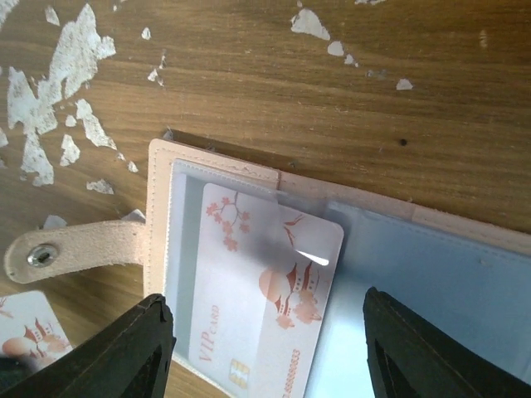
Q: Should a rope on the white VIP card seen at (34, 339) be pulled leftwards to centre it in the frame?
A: no
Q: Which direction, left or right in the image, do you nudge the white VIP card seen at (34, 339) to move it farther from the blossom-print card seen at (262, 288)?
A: left
